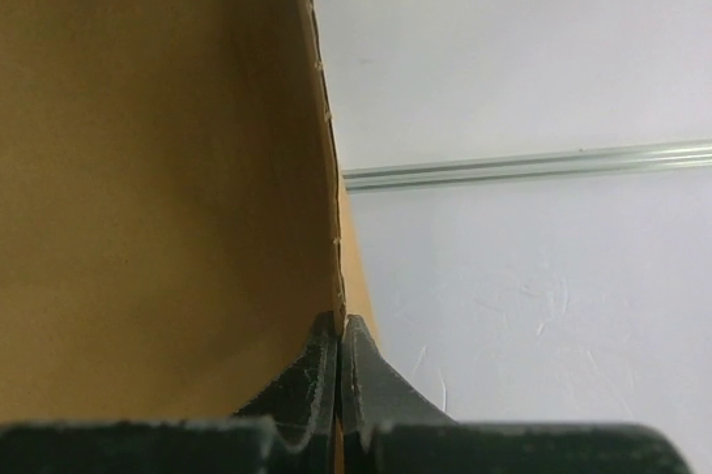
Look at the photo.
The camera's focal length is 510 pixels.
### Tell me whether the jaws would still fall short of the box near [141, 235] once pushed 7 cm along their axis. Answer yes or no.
No.

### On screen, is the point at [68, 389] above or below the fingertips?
Below.

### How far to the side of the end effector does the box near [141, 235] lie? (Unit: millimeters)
66 mm to the left.

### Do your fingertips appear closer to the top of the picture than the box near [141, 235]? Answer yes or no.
No.

